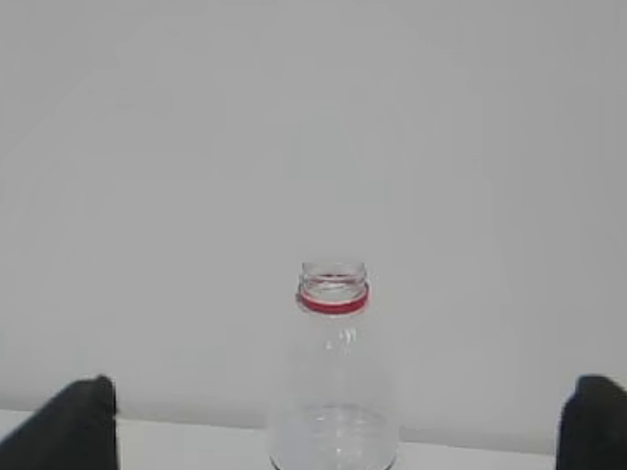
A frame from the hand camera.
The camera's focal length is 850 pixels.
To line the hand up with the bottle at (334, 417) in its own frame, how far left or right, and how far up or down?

You'd move 0.2 in right and 6.3 in down.

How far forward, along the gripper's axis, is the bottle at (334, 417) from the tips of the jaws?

That'd be 8.3 in.

